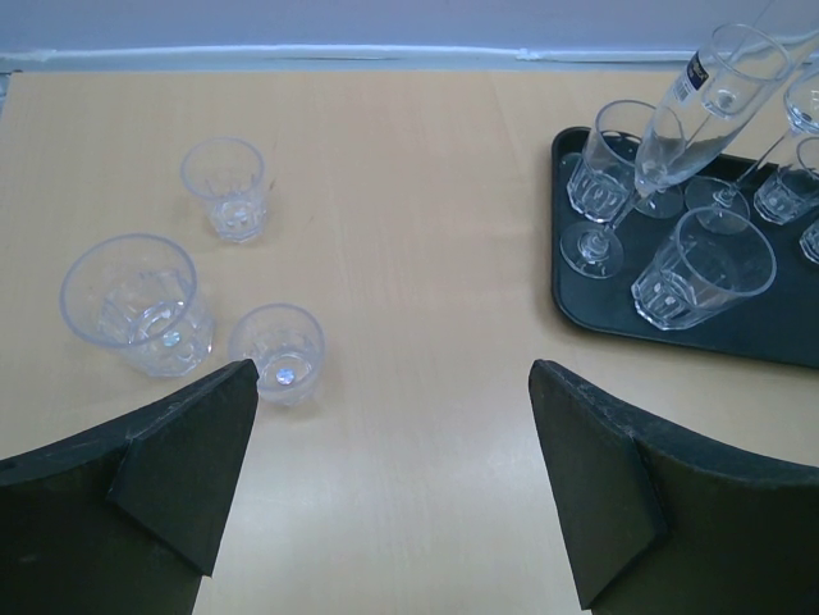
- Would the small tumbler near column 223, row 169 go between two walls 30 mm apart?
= no
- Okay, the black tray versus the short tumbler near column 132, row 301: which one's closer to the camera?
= short tumbler
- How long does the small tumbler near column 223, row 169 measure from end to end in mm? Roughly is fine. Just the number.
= 86
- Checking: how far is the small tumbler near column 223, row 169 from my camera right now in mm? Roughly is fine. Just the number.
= 434
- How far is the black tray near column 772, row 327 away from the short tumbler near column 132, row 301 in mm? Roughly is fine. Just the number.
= 577
